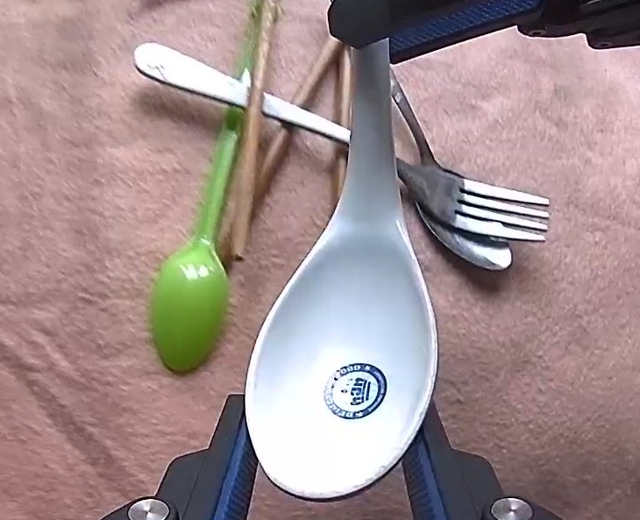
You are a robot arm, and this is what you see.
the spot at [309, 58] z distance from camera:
23.3 centimeters
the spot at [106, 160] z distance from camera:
19.1 centimeters
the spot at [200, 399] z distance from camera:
16.5 centimeters
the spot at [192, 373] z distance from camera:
16.8 centimeters
